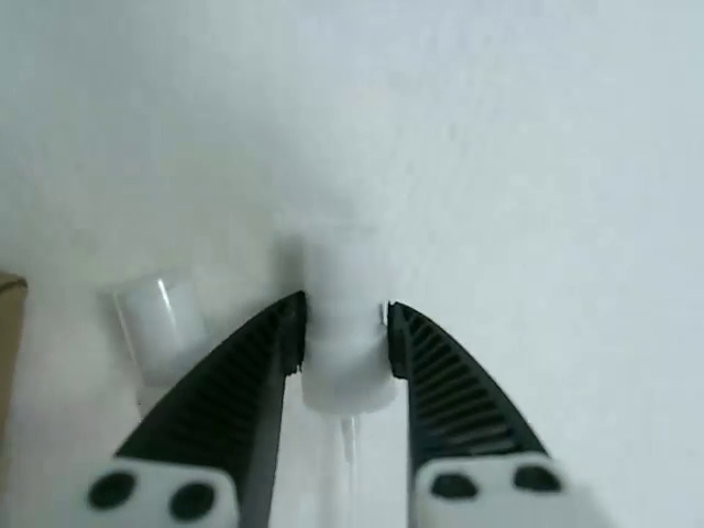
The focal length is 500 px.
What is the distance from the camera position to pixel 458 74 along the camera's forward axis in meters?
0.163

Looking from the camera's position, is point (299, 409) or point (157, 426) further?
point (299, 409)

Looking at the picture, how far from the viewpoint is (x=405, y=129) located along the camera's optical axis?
16.2 centimetres

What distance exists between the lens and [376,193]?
160 millimetres

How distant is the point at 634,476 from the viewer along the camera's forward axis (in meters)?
0.191

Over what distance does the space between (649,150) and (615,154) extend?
1.3 cm

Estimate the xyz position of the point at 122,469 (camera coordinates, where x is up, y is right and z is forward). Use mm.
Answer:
(-33, -35, 79)

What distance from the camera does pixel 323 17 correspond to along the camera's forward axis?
154 mm

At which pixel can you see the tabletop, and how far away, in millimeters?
[495, 132], 167 millimeters

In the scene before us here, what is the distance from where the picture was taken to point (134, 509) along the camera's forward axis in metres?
0.072

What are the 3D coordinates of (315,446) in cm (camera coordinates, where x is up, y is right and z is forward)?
(-6.2, -1.0, 16.5)

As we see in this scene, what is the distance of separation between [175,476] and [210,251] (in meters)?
0.083

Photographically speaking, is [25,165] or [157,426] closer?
[157,426]

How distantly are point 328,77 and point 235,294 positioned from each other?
0.240 feet

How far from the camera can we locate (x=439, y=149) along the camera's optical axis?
6.48 inches

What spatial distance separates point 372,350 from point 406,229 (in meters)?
0.048

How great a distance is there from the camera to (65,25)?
0.140 m
